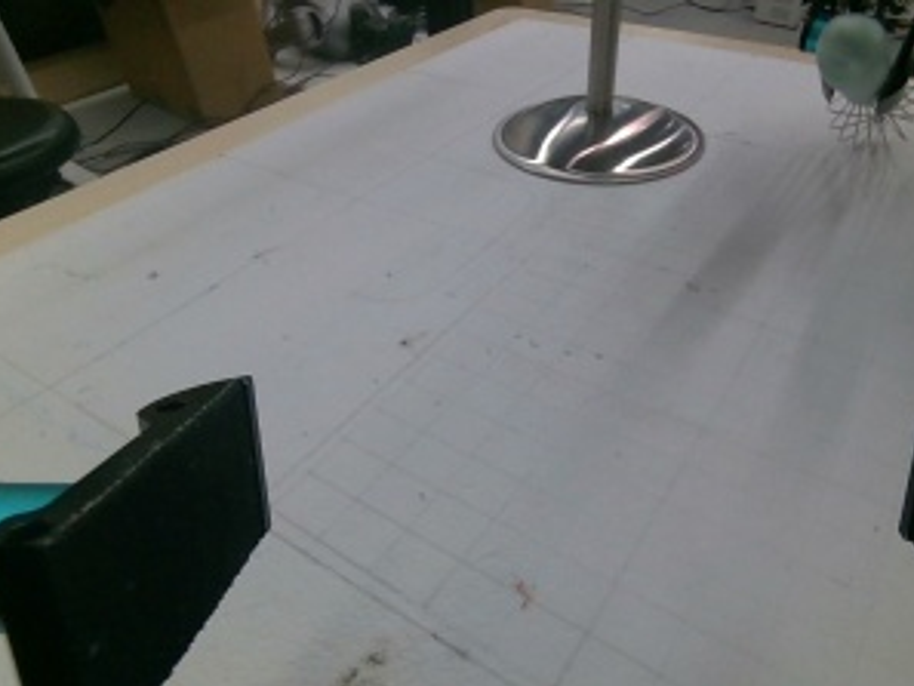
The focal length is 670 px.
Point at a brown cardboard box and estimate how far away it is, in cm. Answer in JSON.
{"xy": [189, 44], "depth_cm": 191.7}
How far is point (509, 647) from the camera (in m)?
0.201
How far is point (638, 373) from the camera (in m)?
0.292
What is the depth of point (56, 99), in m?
2.106
